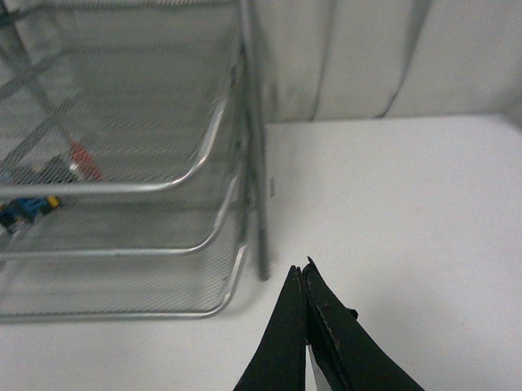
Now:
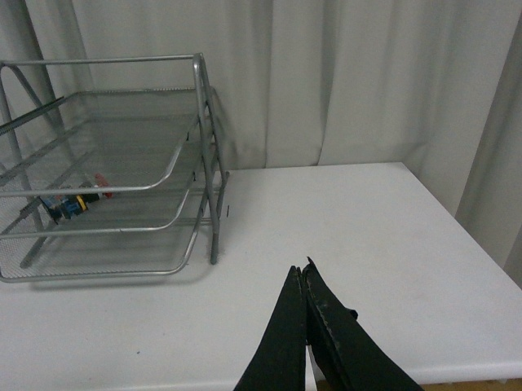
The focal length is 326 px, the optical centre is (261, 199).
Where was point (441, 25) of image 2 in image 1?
out of view
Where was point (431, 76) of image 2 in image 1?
out of view
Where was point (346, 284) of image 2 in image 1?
[475, 321]
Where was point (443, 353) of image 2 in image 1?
out of view
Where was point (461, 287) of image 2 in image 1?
out of view
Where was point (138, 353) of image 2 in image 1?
out of view
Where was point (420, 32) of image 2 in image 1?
out of view
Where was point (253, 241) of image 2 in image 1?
[317, 239]
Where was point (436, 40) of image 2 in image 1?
out of view
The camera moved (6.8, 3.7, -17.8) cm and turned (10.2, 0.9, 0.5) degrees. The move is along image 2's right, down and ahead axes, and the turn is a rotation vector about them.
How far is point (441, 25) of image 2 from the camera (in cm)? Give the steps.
In image 1: out of view, so can't triangulate
Depth ≈ 56.3 cm
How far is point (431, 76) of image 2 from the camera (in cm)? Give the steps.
In image 1: out of view, so can't triangulate
Depth ≈ 61.1 cm
